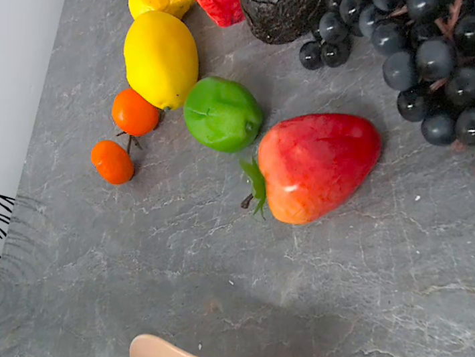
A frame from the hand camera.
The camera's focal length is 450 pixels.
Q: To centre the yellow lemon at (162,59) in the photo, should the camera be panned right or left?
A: left
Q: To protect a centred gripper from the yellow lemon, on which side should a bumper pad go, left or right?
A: left
